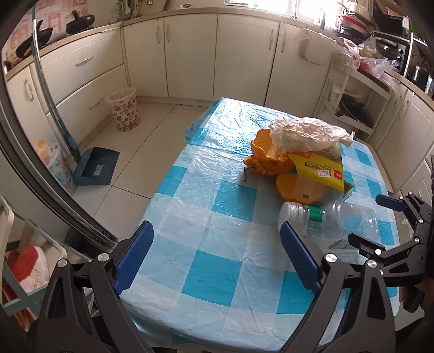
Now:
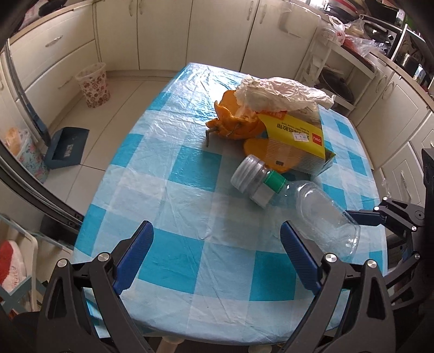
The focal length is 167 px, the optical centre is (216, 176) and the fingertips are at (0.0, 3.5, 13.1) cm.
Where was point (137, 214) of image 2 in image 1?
[183, 237]
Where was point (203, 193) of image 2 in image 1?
[241, 222]
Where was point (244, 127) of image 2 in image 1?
[277, 165]
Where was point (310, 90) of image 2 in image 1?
[333, 128]
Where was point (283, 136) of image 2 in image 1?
[309, 173]
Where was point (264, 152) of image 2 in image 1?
[293, 187]
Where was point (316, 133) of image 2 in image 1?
[337, 169]
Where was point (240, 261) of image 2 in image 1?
[271, 280]
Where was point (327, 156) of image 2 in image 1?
[346, 188]
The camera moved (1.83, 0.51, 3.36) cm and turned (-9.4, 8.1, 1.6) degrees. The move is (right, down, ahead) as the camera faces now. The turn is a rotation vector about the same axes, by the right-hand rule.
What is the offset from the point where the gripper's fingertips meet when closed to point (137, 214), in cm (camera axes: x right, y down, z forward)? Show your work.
Same point in image 1: (183, 237)
Lens distortion: too large to triangulate
Depth ≈ 15.8 cm
Right of the camera ≈ -8.2 cm
Down from the camera ≈ 3.9 cm
Offset = (right, down, depth) − fingertips = (-8.2, 3.9, 15.8) − (0.0, 3.5, 13.1) = (-8.2, 0.4, 2.7) cm
Is that point where the fingertips would close? no
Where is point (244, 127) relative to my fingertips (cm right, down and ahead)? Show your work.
Same point in image 1: (277, 165)
Lens distortion: too large to triangulate
Depth ≈ 18.8 cm
Right of the camera ≈ 3.4 cm
Down from the camera ≈ -5.8 cm
Offset = (right, down, depth) − fingertips = (3.4, -5.8, 18.8) − (0.0, 3.5, 13.1) = (3.4, -9.3, 5.7) cm
Is that point where the fingertips would close? no
